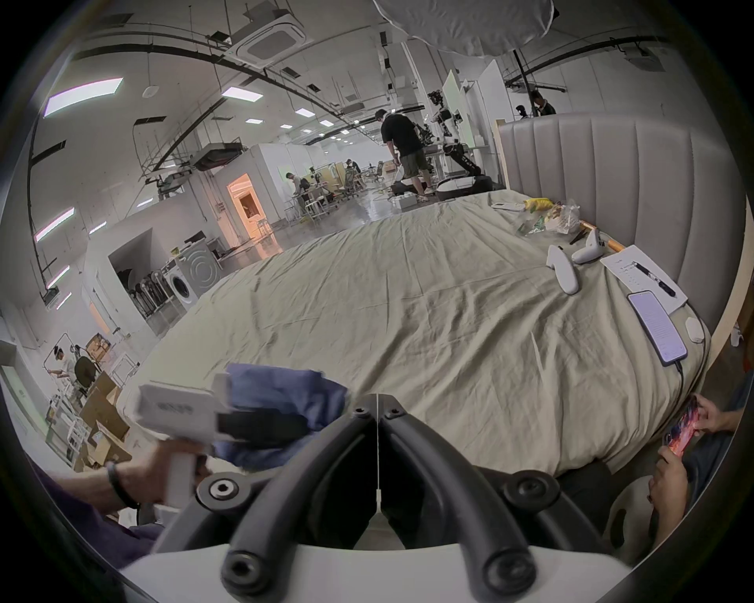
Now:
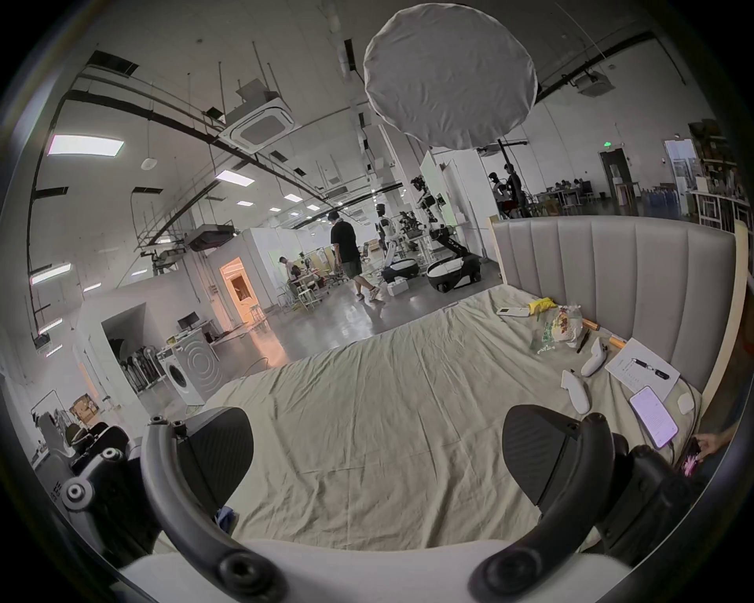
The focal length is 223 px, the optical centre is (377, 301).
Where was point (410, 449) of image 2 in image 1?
[368, 301]
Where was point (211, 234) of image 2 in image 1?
[218, 153]
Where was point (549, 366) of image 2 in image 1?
[536, 246]
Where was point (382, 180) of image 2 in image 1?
[403, 100]
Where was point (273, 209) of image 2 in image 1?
[284, 126]
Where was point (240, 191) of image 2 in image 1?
[248, 108]
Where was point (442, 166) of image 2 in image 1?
[465, 89]
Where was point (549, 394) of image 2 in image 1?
[531, 268]
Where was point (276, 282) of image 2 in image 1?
[284, 196]
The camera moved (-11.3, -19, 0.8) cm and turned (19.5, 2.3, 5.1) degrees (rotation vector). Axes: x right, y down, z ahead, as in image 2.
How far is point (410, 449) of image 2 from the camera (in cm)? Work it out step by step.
Same point in image 1: (368, 301)
Lens distortion: too large to triangulate
Depth ~ 46.0 cm
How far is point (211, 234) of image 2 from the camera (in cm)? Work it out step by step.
Same point in image 1: (218, 153)
Lens distortion: too large to triangulate
Depth ~ 550.2 cm
